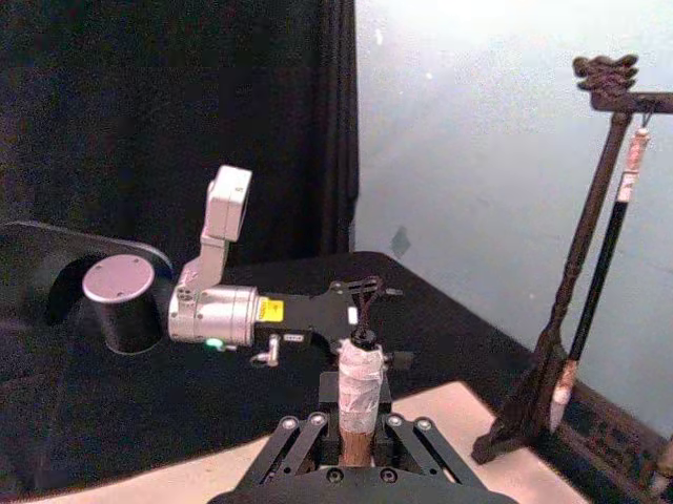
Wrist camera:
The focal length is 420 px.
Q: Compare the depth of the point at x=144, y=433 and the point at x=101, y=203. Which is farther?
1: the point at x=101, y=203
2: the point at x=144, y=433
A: 1: the point at x=101, y=203
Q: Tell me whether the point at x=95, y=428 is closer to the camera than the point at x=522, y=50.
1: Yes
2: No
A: 1: Yes
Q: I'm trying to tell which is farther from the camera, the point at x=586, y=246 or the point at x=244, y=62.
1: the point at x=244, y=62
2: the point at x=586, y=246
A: 1: the point at x=244, y=62
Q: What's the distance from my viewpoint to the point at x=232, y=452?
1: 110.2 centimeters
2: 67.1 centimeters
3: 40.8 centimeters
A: 3: 40.8 centimeters
